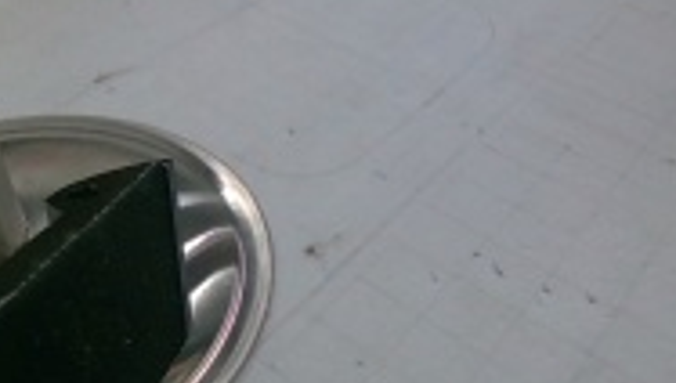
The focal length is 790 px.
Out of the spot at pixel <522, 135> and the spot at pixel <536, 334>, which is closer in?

The spot at pixel <536, 334> is nearer.

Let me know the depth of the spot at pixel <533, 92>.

Close to 31.7 cm.

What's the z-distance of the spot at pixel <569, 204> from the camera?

Its depth is about 27.1 cm.

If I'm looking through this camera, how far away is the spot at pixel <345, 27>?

Looks like 34.7 cm.

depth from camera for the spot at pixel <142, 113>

Its depth is about 30.3 cm.

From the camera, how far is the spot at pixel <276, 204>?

Maybe 27.0 cm.

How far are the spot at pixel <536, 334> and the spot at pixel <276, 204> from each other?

Somewhere around 9.6 cm.

